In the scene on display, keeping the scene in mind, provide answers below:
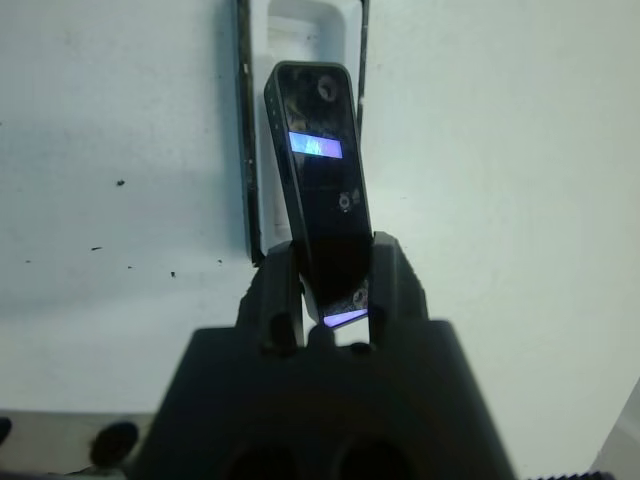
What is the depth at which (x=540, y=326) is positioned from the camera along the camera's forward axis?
28.4cm

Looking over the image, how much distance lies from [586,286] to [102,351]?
15.48 inches

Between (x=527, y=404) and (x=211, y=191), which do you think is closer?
(x=211, y=191)

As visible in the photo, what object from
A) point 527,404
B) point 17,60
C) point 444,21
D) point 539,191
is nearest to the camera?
point 17,60

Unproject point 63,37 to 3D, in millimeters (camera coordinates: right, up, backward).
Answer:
(-92, 76, -98)

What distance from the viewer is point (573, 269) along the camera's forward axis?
0.272 metres

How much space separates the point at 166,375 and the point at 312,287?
107 mm

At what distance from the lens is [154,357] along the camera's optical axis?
0.149m

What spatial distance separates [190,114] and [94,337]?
10.9cm

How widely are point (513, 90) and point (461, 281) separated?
0.126 m

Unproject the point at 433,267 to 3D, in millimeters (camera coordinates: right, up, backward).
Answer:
(70, -7, -202)

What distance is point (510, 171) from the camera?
0.200m

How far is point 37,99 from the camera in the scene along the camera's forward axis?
0.101m

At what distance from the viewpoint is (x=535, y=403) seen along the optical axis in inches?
13.45

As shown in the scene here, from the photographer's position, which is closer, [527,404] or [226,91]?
[226,91]

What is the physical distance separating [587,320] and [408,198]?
11.50 inches

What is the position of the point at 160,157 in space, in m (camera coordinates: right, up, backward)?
(-0.070, 0.041, -0.122)

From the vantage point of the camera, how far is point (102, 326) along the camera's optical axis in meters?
0.134

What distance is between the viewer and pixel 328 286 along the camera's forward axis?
0.348 feet

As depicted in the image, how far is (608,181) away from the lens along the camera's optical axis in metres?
0.248

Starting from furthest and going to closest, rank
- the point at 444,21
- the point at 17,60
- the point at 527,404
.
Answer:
1. the point at 527,404
2. the point at 444,21
3. the point at 17,60

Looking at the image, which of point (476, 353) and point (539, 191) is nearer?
point (539, 191)

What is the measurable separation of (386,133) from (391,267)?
0.096m
